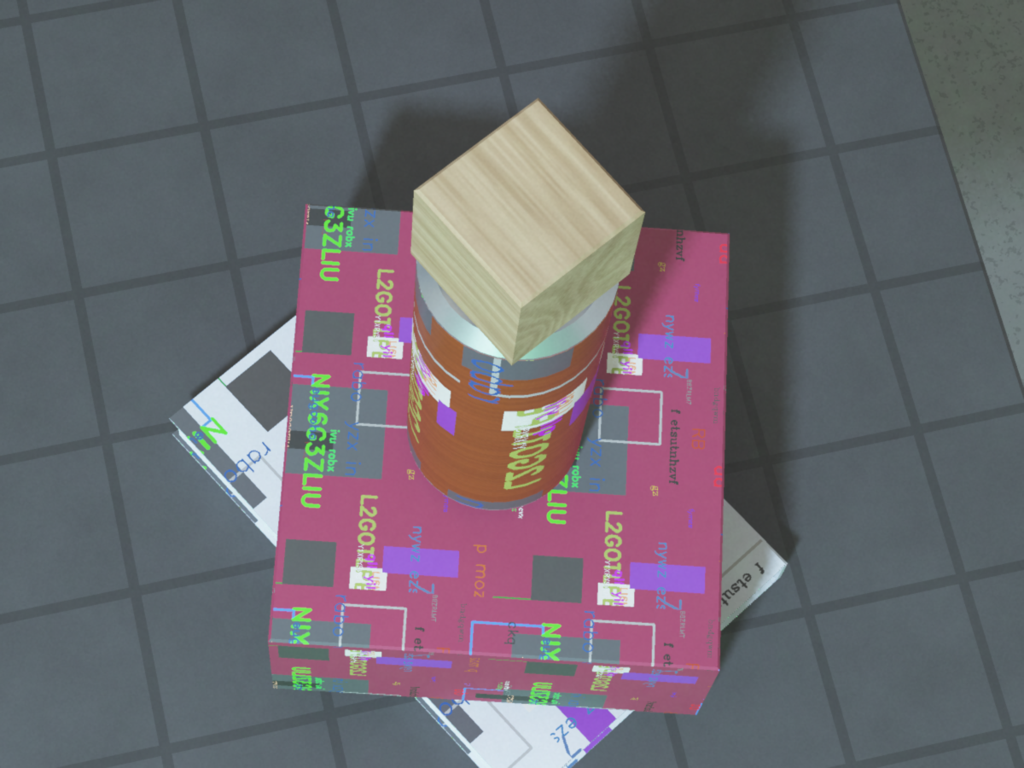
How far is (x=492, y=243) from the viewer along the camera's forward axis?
0.632 meters

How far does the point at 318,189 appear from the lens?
0.907m

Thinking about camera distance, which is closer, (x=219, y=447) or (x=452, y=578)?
(x=452, y=578)

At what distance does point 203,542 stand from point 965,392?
26.4 centimetres

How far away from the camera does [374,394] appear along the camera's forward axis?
80.2 centimetres

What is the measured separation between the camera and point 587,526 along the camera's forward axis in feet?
2.594

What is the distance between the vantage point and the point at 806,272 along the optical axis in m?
0.906

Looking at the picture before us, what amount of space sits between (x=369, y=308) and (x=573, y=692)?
13.5cm

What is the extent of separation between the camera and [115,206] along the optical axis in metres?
0.900

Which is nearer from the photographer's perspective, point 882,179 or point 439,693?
point 439,693

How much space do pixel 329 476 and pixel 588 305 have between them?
0.497ft

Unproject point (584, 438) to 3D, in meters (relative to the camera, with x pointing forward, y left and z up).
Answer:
(0.801, -0.022, -0.017)

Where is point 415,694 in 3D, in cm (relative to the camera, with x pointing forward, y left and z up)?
(82.4, 3.1, -9.8)

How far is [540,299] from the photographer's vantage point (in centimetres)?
63.4

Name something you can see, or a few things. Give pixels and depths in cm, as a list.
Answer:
- box [531,573]: 78.5 cm

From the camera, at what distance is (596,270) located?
2.130 feet

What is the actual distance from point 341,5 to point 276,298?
0.378ft

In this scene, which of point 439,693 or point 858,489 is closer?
point 439,693
